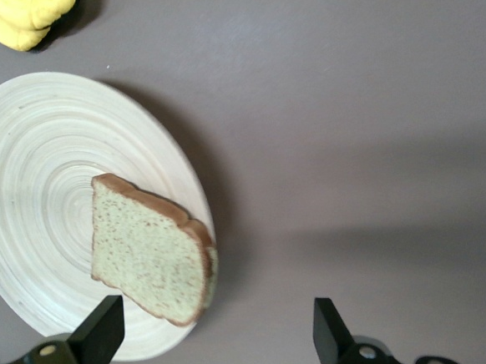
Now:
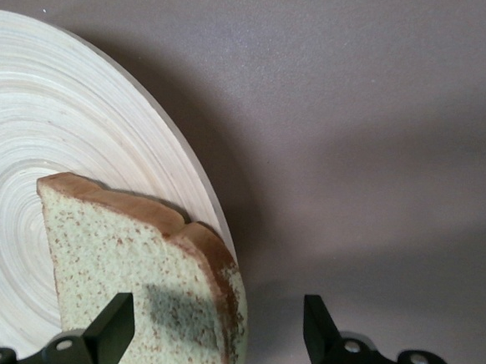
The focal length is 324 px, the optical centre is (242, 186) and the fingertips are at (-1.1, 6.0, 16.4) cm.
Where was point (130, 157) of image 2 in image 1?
[157, 172]
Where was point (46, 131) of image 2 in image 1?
[100, 146]
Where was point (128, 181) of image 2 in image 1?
[152, 186]
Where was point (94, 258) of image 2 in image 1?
[128, 231]
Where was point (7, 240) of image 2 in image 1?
[54, 209]
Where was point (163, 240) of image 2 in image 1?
[177, 228]
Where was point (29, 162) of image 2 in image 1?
[83, 162]
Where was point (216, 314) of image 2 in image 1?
[201, 270]
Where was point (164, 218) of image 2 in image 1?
[178, 215]
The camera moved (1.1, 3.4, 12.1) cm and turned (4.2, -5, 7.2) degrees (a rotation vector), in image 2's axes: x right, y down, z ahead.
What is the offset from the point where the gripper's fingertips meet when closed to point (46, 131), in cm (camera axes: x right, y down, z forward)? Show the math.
Same point in image 1: (100, 146)
Lens distortion: small
Corrected for the turn = (100, 146) rotated by (-4.2, 5, -7.2) degrees = (131, 186)
Shift in x = 131 - 46 = 85 px
Pixels from centre = 131 - 242 = -111 px
Depth = (focal length * move right - pixels from centre * move ahead) / shift = (324 * 1.1 - (-111) * 12.1) / 85 = (356.4 - (-1343.1)) / 85 = 1699.5 / 85 = 20.0 cm
Right of the camera = (x - centre x) * depth / focal length = (46 - 242) * 20.0 / 324 = -12.1 cm
Down from the camera = (y - centre y) * depth / focal length = (131 - 186) * 20.0 / 324 = -3.4 cm
Offset = (right, down, depth) - fingertips = (-12.1, -3.4, 20.0) - (-1.1, 6.0, 16.4) = (-11.0, -9.4, 3.6) cm
Between the fingers? no
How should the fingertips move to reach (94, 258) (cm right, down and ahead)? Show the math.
Same point in image 1: (128, 231)
Lens distortion: small
Corrected for the turn = (128, 231) rotated by (-4.2, 5, -7.2) degrees = (165, 266)
Shift in x = 165 - 94 = 71 px
Pixels from centre = 165 - 242 = -77 px
Depth = (focal length * move right - pixels from centre * move ahead) / shift = (324 * 1.1 - (-77) * 12.1) / 71 = (356.4 - (-931.7)) / 71 = 1288.1 / 71 = 18.1 cm
Right of the camera = (x - centre x) * depth / focal length = (94 - 242) * 18.1 / 324 = -8.3 cm
Down from the camera = (y - centre y) * depth / focal length = (258 - 186) * 18.1 / 324 = 4.0 cm
Offset = (right, down, depth) - fingertips = (-8.3, 4.0, 18.1) - (-1.1, 6.0, 16.4) = (-7.2, -2.0, 1.7) cm
Between the fingers? no
